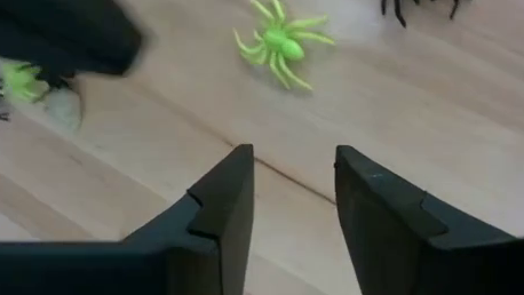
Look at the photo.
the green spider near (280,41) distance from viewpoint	12.6 centimeters
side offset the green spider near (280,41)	0.5 centimeters to the left
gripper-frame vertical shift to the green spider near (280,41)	3.1 centimeters up
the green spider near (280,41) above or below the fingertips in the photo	above
